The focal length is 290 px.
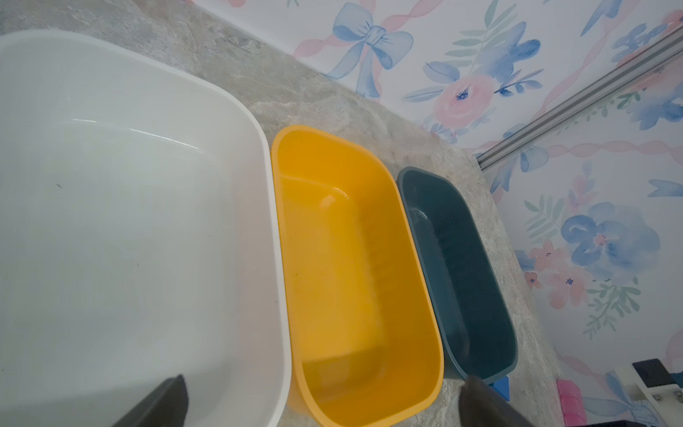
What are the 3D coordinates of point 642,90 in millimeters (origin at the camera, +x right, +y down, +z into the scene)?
(601, -228, 628)

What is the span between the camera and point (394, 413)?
209mm

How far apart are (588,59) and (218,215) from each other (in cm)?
74.8

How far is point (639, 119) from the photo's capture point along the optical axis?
623 millimetres

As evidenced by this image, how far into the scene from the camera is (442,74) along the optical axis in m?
0.566

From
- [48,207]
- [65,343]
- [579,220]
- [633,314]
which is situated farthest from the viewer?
[579,220]

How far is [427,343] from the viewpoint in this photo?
27.7 cm

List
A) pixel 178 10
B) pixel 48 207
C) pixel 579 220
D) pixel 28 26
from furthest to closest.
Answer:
pixel 579 220, pixel 178 10, pixel 28 26, pixel 48 207

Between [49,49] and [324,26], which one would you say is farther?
[324,26]

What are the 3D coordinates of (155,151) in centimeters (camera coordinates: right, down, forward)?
(-15.9, -4.9, 23.6)

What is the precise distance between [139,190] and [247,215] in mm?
84

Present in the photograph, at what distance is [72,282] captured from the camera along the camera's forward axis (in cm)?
16.9

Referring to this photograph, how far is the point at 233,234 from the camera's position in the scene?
0.246 m

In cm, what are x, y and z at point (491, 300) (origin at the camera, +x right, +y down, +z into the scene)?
(20.4, 11.2, 39.9)

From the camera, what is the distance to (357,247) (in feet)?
1.137

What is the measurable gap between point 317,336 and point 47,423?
185mm

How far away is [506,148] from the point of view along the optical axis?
0.783m

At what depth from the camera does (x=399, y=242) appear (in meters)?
0.321

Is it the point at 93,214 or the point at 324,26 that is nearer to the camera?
the point at 93,214

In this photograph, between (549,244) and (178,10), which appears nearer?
(178,10)

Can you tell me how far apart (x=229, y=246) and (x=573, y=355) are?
0.760 m

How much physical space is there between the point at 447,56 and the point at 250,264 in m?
0.504

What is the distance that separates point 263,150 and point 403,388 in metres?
0.233
